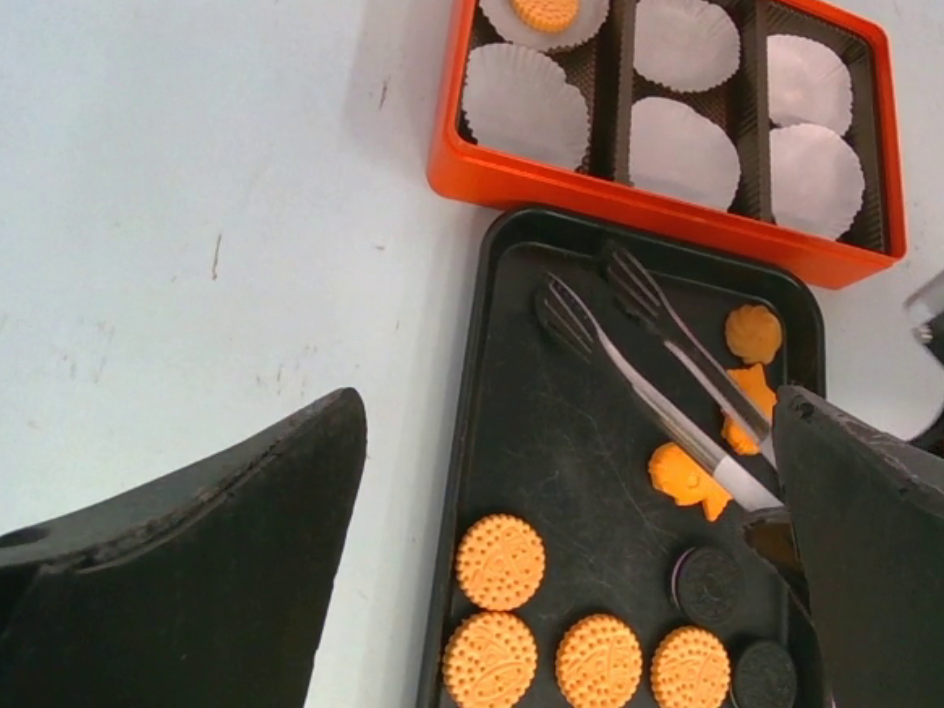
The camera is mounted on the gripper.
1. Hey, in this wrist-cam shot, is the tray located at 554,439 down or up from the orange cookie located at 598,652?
Up
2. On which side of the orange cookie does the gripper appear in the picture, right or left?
Left
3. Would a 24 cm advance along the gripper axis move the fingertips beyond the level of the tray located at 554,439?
Yes
